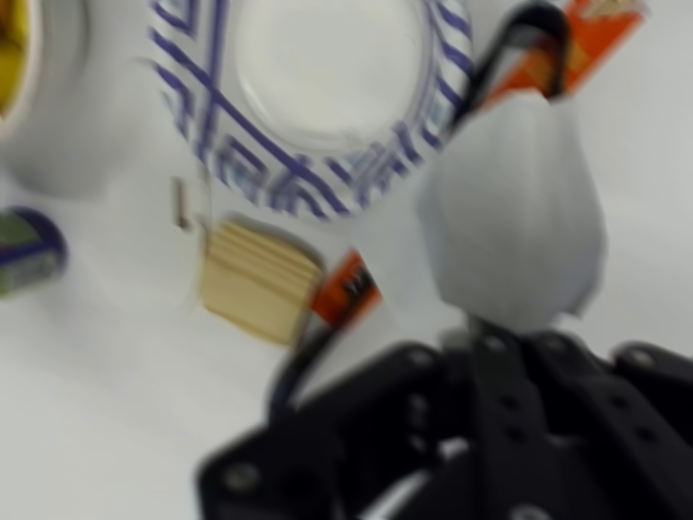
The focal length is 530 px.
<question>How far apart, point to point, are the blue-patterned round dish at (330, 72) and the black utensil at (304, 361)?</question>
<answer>approx 0.154 metres</answer>
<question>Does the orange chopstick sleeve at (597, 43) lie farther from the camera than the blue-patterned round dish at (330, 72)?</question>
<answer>No</answer>
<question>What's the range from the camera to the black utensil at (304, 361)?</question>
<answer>The camera is 0.297 metres from the black utensil at (304, 361).</answer>
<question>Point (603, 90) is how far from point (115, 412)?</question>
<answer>My estimate is 0.365 metres.</answer>
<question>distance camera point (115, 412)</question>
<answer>Maybe 0.384 metres.</answer>
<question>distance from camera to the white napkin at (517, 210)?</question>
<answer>It's about 0.138 metres away.</answer>
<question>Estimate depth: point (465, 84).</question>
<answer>Around 0.219 metres.</answer>
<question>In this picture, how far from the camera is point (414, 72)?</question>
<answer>I'd say 0.252 metres.</answer>
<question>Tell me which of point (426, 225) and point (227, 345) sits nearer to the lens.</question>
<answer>Pretty sure it's point (426, 225).</answer>
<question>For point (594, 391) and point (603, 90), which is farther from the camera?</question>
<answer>Point (603, 90) is further away.</answer>
